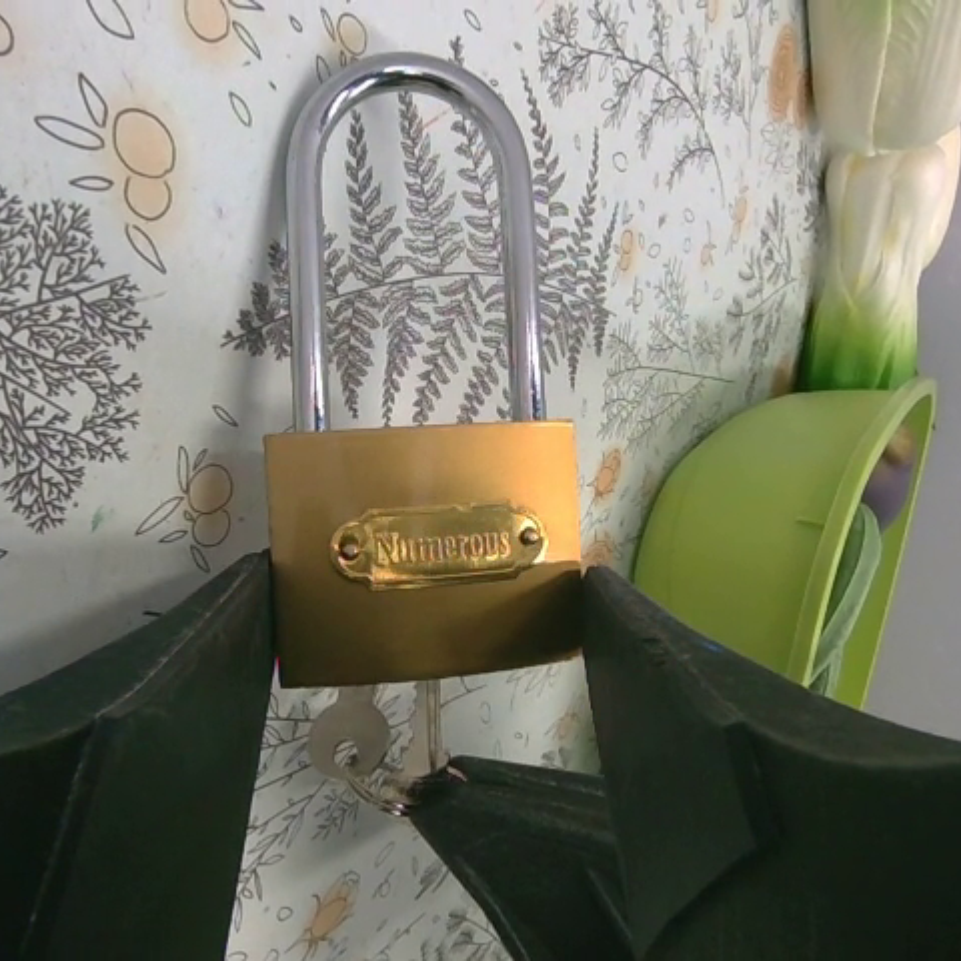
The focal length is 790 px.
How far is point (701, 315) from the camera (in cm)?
33.6
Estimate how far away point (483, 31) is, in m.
0.179
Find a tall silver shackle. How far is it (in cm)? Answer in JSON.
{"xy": [393, 71], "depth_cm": 14.6}
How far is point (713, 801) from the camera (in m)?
0.080
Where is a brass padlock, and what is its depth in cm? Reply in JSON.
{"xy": [427, 541], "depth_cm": 13.7}
